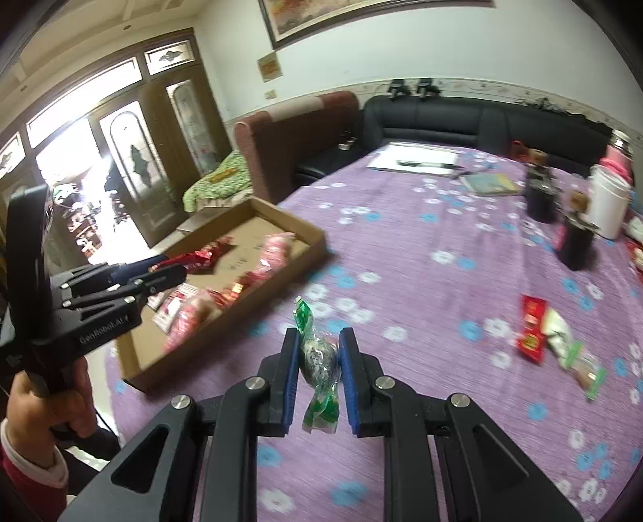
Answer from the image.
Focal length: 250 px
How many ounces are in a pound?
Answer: There are 16 ounces in a pound.
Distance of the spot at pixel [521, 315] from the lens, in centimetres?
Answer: 18.3
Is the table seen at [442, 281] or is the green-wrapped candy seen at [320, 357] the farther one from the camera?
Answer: table
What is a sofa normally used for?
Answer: Sitting and relaxing.
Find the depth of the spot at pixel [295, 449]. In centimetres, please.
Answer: 15.3
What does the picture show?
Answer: A robot gripper works over a table with a purple floral cloth, a cardboard box and wrapped sweets, in a room with a dark sofa and glass-paned doors.
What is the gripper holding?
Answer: It is holding a candy in a shiny green and silver wrapper.
